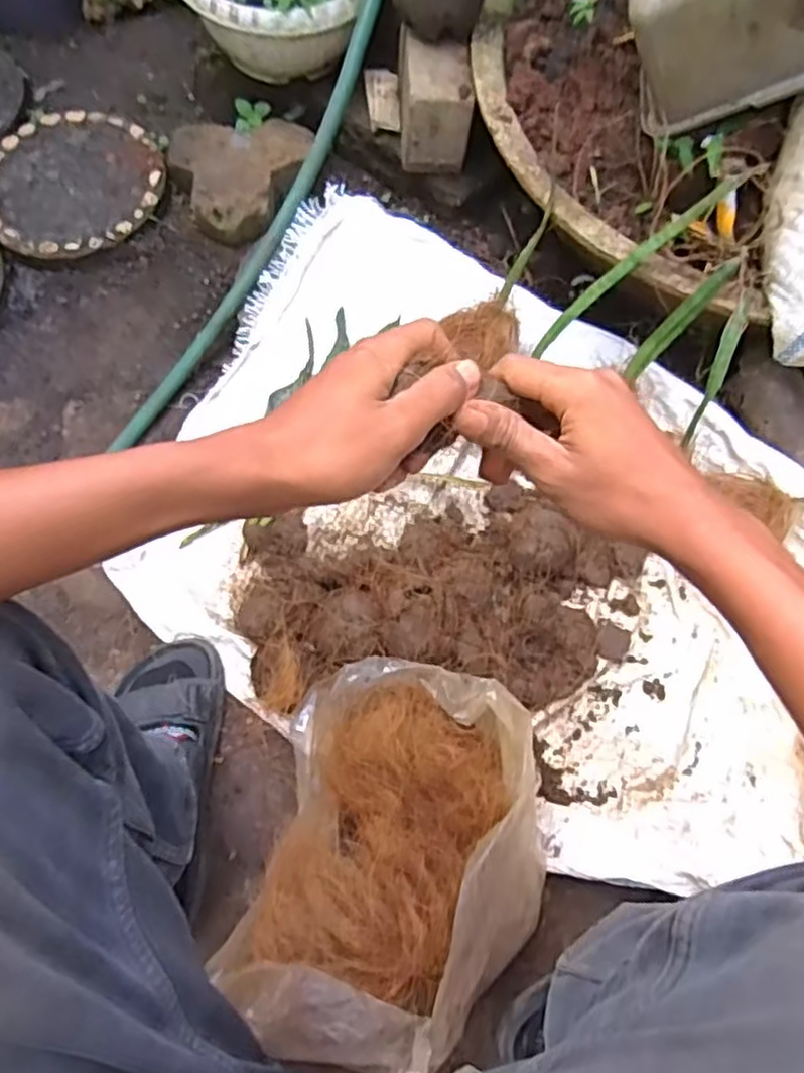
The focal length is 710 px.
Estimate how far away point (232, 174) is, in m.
0.93
